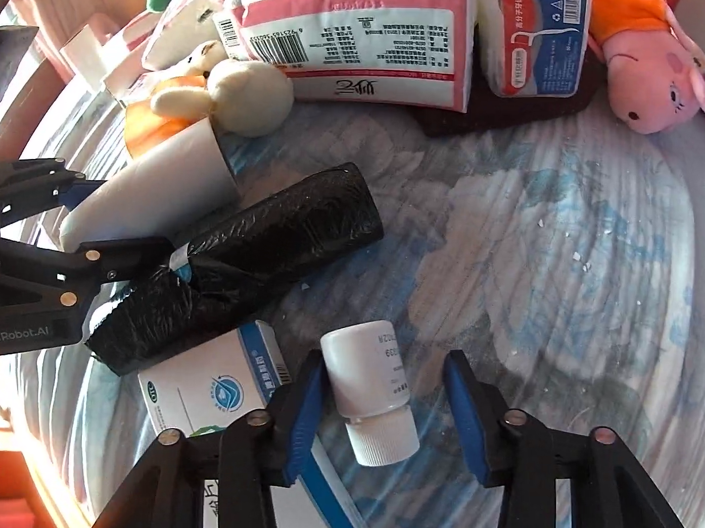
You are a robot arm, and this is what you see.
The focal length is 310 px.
Estimate depth: the small white bottle. (in metres) Digits only.
=> 0.099
The small white bottle width? (in metres) Digits only.
=> 0.026
distance from camera to the black bag roll? (in metres) Digits only.
=> 0.113
depth from camera for the dental floss box
(in metres) Digits only.
=> 0.106
